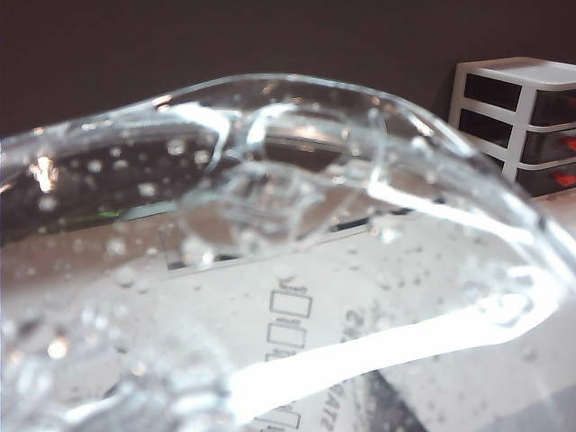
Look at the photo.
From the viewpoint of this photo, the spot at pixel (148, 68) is 0.456 metres away.
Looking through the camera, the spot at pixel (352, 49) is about 0.522 metres away.
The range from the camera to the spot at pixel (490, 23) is 0.574 metres.
